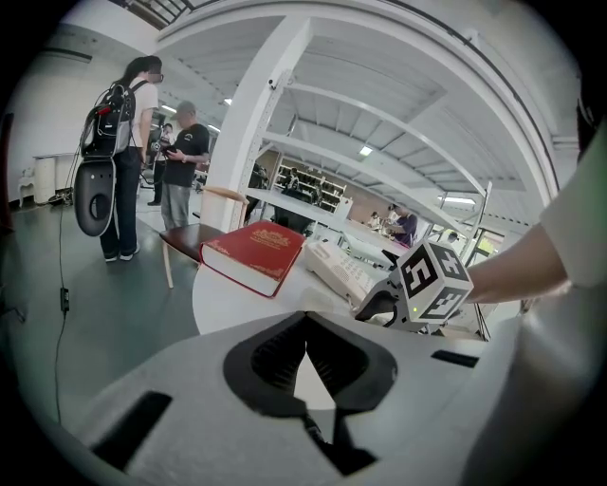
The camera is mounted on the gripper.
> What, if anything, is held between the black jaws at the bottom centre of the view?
Nothing
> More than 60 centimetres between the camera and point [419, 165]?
yes
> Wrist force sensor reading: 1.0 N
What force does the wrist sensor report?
1.0 N
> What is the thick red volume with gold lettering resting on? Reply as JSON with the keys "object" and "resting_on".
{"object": "red book", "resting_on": "white table"}
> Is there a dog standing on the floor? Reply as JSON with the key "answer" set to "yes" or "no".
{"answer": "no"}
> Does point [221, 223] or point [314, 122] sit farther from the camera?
point [314, 122]
